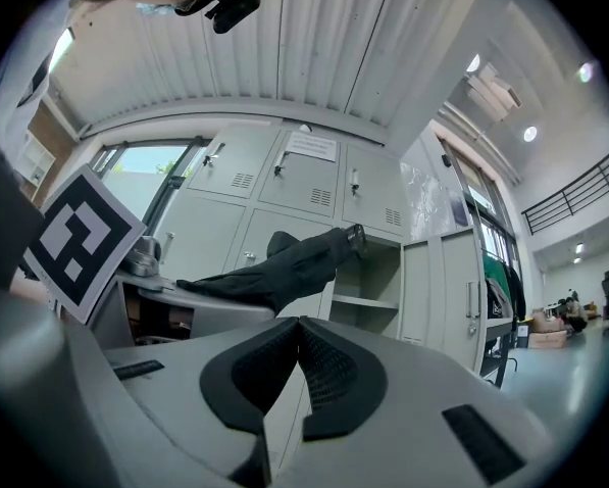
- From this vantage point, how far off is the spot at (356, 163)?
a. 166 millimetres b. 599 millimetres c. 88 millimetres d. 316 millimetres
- b.
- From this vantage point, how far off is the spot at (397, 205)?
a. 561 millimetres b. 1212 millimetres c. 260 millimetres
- a.
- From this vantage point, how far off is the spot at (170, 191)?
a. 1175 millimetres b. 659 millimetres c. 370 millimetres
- a.
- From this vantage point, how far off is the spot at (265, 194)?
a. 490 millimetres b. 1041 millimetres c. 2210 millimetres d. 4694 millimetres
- a.
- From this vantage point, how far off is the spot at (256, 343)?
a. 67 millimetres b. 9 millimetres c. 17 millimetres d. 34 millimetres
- a.
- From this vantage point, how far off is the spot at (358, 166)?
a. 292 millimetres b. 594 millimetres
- b.
